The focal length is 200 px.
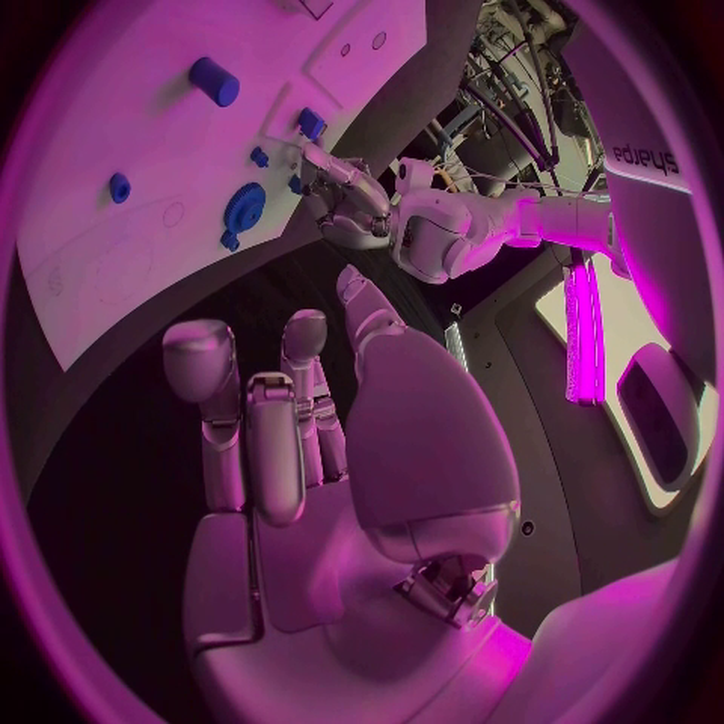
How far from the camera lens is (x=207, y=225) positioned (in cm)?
17.8

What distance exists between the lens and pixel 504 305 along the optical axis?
2.050m

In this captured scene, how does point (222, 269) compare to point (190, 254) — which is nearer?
point (190, 254)

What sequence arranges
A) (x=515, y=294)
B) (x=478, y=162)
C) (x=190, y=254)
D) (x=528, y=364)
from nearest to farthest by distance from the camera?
1. (x=190, y=254)
2. (x=478, y=162)
3. (x=528, y=364)
4. (x=515, y=294)

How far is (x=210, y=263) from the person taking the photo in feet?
0.760

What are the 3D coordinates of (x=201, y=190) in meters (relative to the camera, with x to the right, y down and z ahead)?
(-0.151, -0.134, 0.135)

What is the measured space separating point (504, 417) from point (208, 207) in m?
1.899

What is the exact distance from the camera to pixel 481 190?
1.085 meters

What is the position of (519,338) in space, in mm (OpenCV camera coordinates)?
(1639, -187, 1644)

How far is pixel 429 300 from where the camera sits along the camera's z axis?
102.21 inches

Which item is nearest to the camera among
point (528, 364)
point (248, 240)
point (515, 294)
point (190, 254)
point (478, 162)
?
point (190, 254)

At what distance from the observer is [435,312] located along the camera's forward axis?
2617 millimetres

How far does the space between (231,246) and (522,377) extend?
2028 millimetres

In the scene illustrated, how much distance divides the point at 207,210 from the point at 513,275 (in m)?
3.190

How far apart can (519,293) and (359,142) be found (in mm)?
2584

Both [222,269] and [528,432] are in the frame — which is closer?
[222,269]

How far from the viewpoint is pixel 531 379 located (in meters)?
1.337

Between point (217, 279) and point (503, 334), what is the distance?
2.405m

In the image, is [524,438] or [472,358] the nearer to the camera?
[524,438]

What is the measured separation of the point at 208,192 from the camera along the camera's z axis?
0.145 m

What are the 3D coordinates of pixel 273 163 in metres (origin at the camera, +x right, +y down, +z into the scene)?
(-0.104, -0.200, 0.195)

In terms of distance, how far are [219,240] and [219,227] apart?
0.88 inches

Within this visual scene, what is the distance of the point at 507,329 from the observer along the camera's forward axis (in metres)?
1.832
